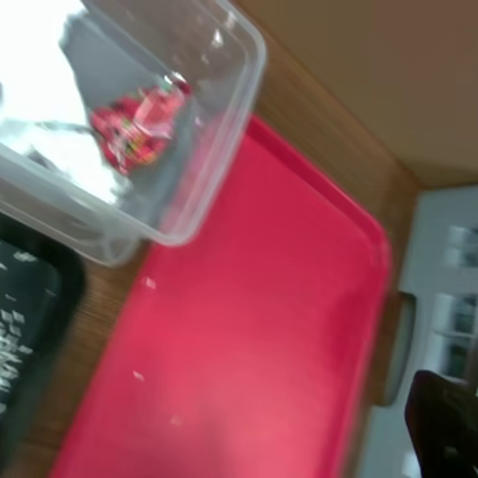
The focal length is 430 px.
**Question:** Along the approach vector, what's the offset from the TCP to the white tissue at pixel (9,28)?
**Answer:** 25.1 cm in the pointing direction.

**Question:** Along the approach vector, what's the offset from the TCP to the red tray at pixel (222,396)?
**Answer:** 22.6 cm in the pointing direction.

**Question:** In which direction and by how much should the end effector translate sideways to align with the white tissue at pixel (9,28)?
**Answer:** Roughly 12.9 cm left.

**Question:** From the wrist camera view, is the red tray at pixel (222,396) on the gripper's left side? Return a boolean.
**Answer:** false

